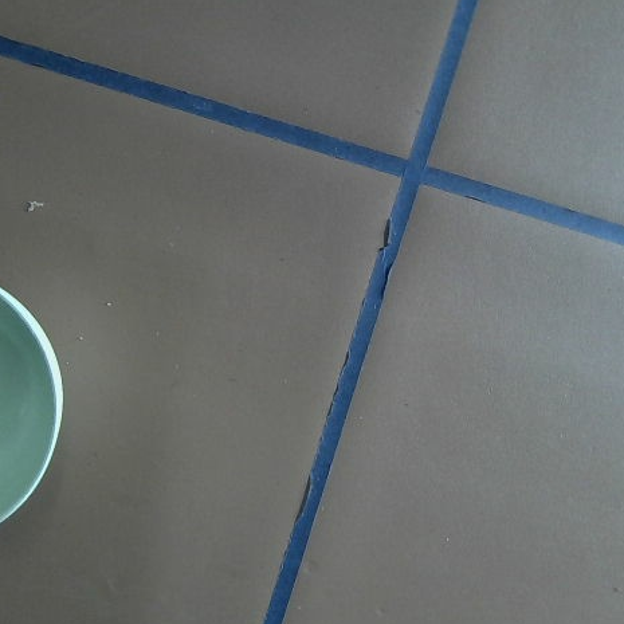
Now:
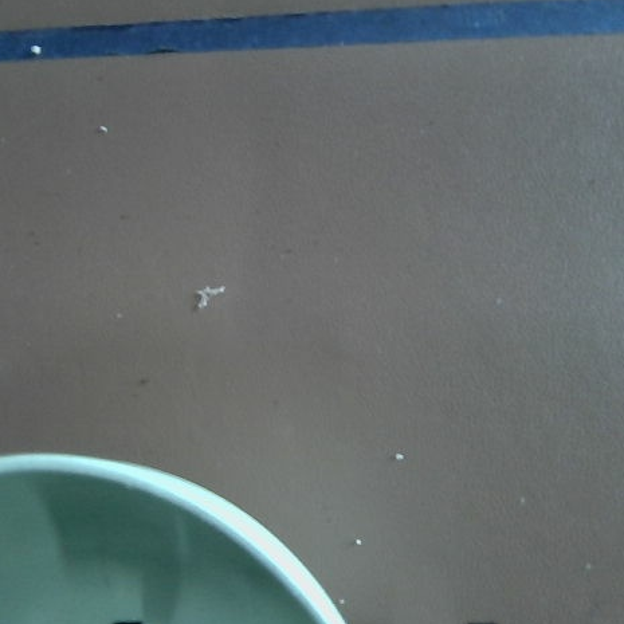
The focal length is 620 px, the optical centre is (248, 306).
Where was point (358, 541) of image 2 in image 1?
[81, 338]
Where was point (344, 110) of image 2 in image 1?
[124, 130]
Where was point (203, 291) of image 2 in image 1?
[32, 203]
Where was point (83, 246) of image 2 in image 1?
out of view
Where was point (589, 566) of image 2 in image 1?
[177, 366]
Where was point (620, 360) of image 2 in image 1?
[214, 283]
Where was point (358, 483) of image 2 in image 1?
[87, 312]
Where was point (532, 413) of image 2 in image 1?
[171, 298]
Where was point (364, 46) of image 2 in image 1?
[142, 100]
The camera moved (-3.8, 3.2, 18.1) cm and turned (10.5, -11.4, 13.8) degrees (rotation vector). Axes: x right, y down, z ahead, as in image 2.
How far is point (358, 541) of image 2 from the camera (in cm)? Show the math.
Match in image 1: (81, 338)
Lens distortion: small
Without the rotation = (81, 338) rotated by (-10.5, 11.4, -13.8) degrees = (230, 475)
Disparity in x = 230 - 358 = -128 px
Pixels from centre = 230 - 248 = -18 px
Depth = (focal length * move right - pixels from centre * move ahead) / disparity = (620 * (-3.8) - (-18) * 18.1) / (-128) = (-2356 - (-325.8)) / (-128) = -2030.2 / (-128) = 15.9 cm
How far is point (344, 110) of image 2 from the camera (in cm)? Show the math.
Match in image 1: (124, 130)
Lens distortion: small
Without the rotation = (124, 130) rotated by (-10.5, 11.4, -13.8) degrees = (227, 268)
Disparity in y = 268 - 110 = 158 px
Pixels from centre = 268 - 306 = -38 px
Depth = (focal length * move down - pixels from centre * move ahead) / disparity = (620 * 3.2 - (-38) * 18.1) / 158 = (1984 - (-687.8)) / 158 = 2671.8 / 158 = 16.9 cm
